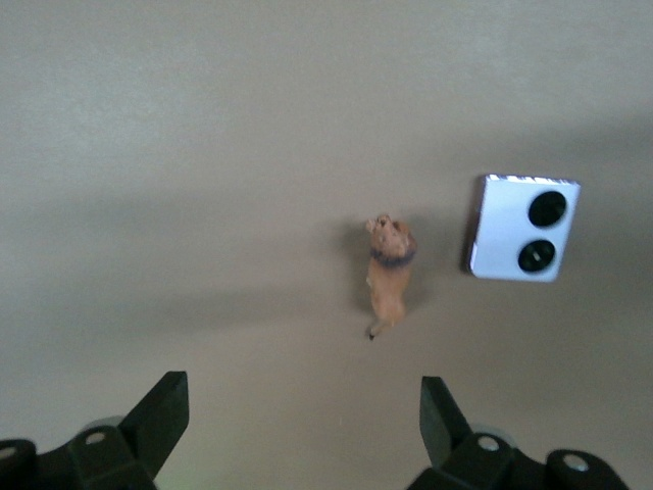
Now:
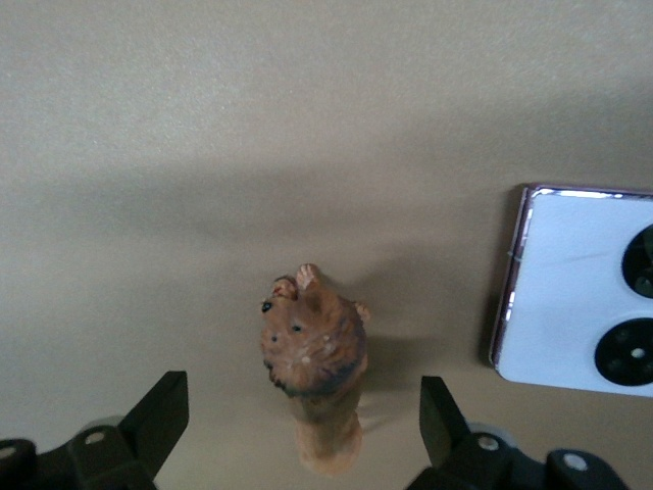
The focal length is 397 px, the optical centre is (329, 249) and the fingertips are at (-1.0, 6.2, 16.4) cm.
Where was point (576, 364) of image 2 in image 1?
[510, 266]
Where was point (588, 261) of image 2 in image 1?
[513, 212]
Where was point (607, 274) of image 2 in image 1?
[521, 217]
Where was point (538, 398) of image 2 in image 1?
[492, 290]
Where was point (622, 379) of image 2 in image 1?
[531, 271]
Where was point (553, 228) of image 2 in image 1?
[497, 196]
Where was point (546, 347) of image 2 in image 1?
[494, 258]
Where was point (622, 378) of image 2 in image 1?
[531, 270]
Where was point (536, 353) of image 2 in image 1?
[490, 260]
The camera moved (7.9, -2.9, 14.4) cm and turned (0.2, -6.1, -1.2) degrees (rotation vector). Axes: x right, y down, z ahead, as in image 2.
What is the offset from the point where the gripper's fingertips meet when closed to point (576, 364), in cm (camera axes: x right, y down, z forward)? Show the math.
Match in image 1: (510, 266)
Lens distortion: small
Corrected for the turn = (510, 266) rotated by (-0.2, 6.1, 1.2) degrees = (563, 273)
Disparity in y = 273 - 364 = -91 px
Pixels from centre = 273 - 249 = 24 px
Depth = (focal length * move down - pixels from centre * move ahead) / disparity = (397 * (-2.9) - 24 * 14.4) / (-91) = (-1151.3 - 345.6) / (-91) = -1496.9 / (-91) = 16.4 cm
Right of the camera ~ 10.3 cm
Down from the camera ~ 4.9 cm
From the fingertips = (right, down, depth) - fingertips = (10.3, 4.9, 16.4) - (-1.0, 6.2, 16.4) = (11.3, -1.3, 0.0) cm
If I closed now, would that point be between the fingertips? no
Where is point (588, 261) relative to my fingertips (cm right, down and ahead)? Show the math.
Match in image 1: (513, 212)
Lens distortion: small
Corrected for the turn = (513, 212) rotated by (-0.2, 6.1, 1.2) degrees = (568, 216)
Disparity in y = 216 - 261 = -45 px
Pixels from centre = 216 - 249 = -33 px
Depth = (focal length * move down - pixels from centre * move ahead) / disparity = (397 * (-2.9) - (-33) * 14.4) / (-45) = (-1151.3 - (-475.2)) / (-45) = -676.1 / (-45) = 15.0 cm
Right of the camera = (x - centre x) * depth / focal length = (588 - 329) * 15.0 / 397 = 9.8 cm
Down from the camera = (y - centre y) * depth / focal length = (261 - 249) * 15.0 / 397 = 0.5 cm
From the fingertips = (right, down, depth) - fingertips = (9.8, 0.5, 15.0) - (-1.0, 6.2, 16.4) = (10.8, -5.7, -1.4) cm
If I closed now, would that point be between the fingertips? no
